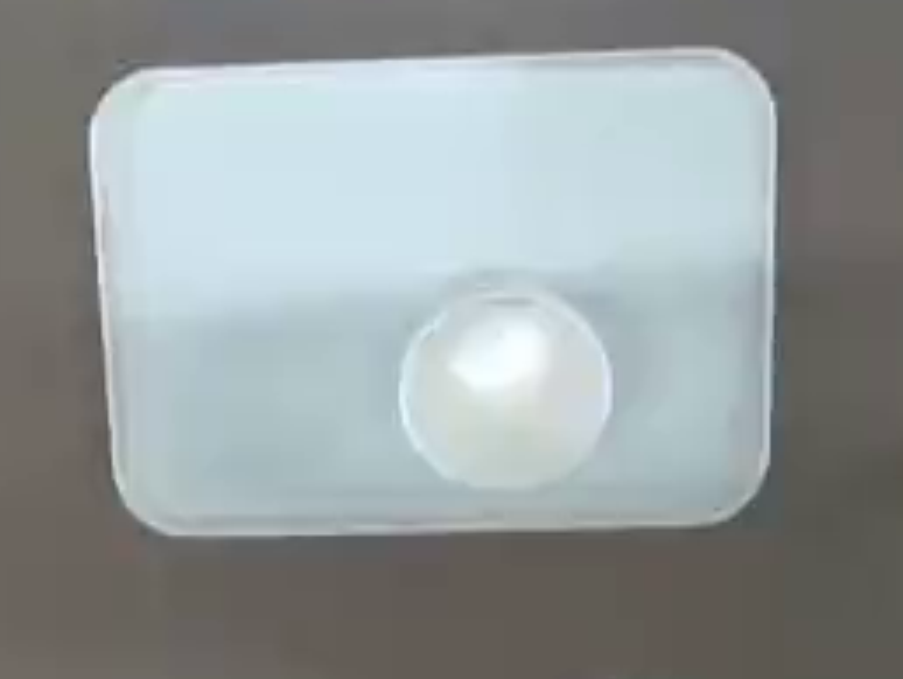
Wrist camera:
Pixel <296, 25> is 0.000 meters above the table.
